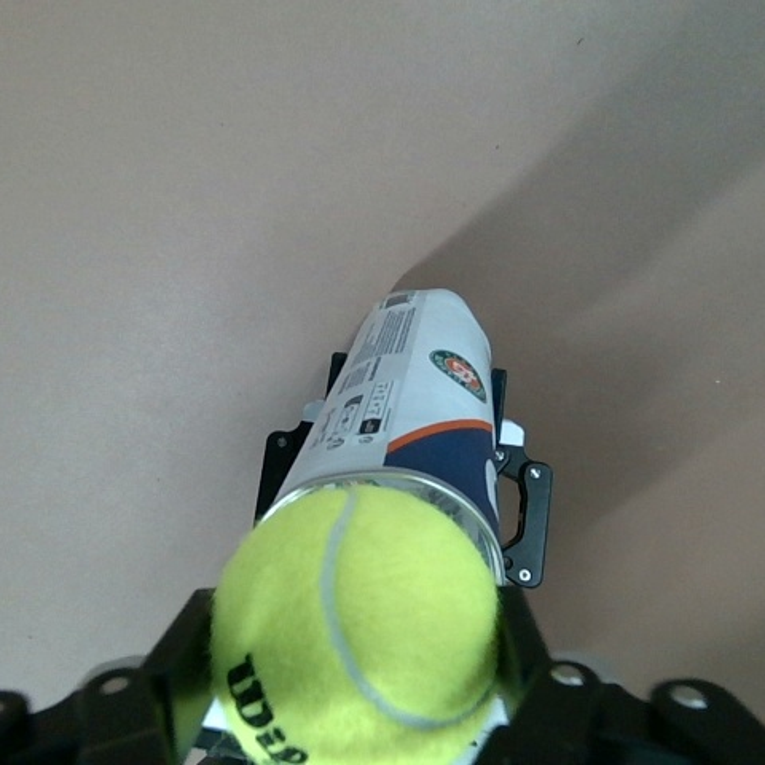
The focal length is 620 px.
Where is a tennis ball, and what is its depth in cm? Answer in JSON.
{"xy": [354, 620], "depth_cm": 11.3}
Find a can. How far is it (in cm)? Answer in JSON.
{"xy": [404, 421], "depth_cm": 19.4}
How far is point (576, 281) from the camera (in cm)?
34.0
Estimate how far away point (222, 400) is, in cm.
38.2
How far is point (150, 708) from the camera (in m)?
0.103
